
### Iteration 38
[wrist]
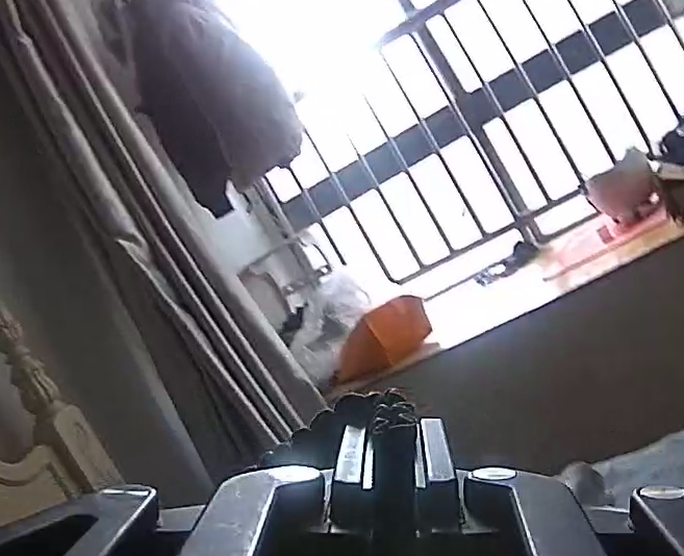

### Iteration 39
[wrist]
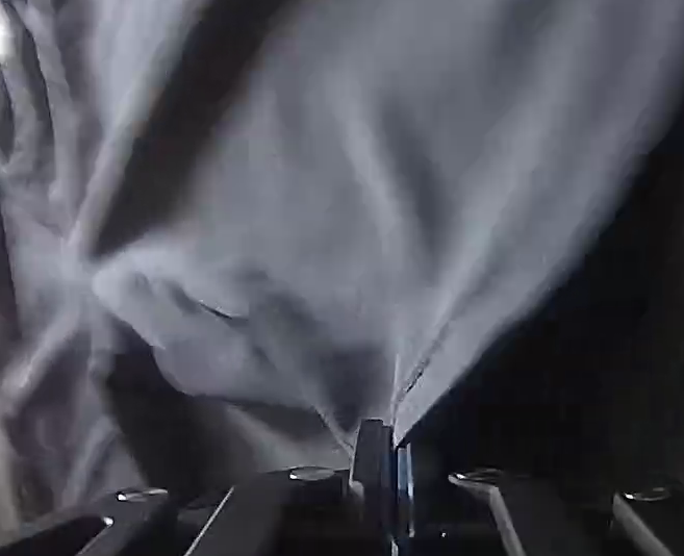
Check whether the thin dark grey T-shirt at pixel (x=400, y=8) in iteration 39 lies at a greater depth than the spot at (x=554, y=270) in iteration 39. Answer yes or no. yes
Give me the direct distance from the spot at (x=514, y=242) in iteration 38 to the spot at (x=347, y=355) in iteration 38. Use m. 0.64 meters
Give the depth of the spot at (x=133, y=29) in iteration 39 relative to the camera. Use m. 0.30 meters
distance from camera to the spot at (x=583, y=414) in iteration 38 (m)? 1.72 meters
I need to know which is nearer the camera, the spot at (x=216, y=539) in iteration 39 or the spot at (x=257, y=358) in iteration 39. the spot at (x=216, y=539) in iteration 39
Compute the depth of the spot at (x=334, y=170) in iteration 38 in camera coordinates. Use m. 2.49 meters
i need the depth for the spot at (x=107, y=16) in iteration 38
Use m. 2.16 meters
